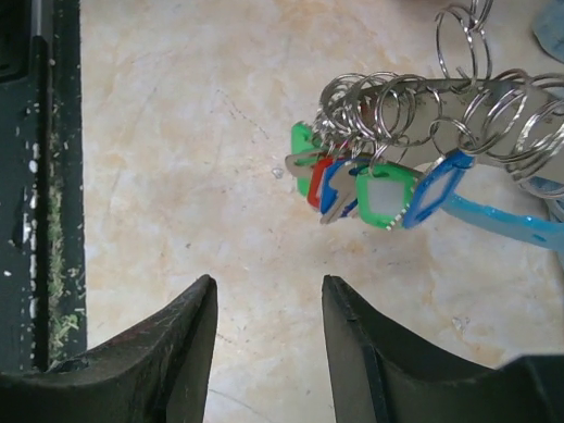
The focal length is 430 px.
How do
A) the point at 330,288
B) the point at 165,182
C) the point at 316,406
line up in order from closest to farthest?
the point at 330,288, the point at 316,406, the point at 165,182

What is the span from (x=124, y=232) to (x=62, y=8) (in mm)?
267

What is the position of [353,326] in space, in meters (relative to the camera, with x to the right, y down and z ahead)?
(0.017, 0.027, 0.099)

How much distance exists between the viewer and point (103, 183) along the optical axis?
1.174 feet

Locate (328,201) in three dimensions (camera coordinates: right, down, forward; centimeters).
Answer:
(2.1, -0.4, 19.5)

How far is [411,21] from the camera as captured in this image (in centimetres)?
37.3

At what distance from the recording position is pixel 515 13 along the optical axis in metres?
0.362

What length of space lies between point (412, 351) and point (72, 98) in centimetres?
40.9

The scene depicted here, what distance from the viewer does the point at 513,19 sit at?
0.360 m

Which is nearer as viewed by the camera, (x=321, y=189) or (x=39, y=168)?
(x=321, y=189)

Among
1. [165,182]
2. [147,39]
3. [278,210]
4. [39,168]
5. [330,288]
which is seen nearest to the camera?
[330,288]

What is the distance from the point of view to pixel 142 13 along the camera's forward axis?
0.418 m

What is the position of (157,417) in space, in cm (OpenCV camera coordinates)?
(-1.9, 3.1, 6.4)

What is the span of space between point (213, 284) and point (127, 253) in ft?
0.713

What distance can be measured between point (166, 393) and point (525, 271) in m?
0.289

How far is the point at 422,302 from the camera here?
0.292m

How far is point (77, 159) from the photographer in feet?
1.226

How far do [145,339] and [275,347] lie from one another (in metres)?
0.218

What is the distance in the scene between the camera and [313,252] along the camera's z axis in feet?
1.030

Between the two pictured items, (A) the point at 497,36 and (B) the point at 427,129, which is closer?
(B) the point at 427,129

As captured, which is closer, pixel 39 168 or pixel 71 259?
pixel 71 259

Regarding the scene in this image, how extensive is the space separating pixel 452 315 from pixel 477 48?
0.223m

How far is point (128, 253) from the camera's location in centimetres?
33.3
